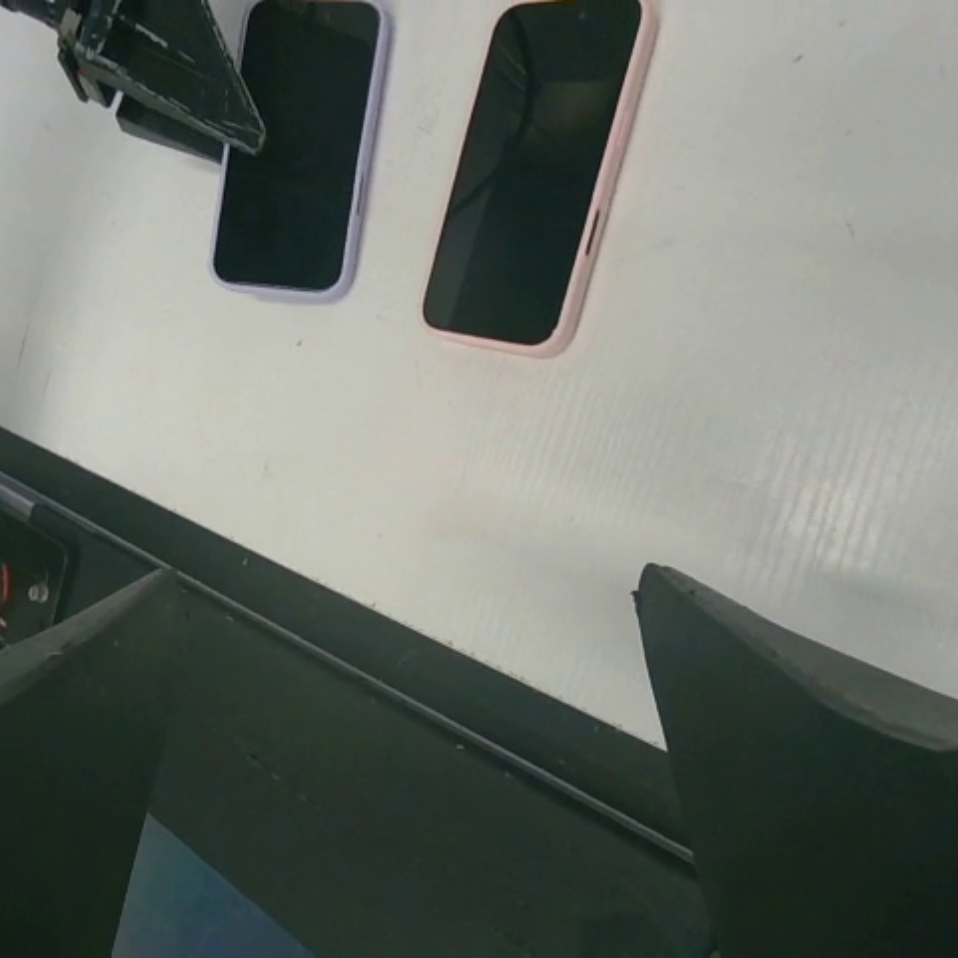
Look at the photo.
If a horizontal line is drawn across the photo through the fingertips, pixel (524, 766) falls below it.
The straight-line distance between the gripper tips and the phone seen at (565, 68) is 264 mm.
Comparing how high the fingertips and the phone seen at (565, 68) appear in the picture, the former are lower.
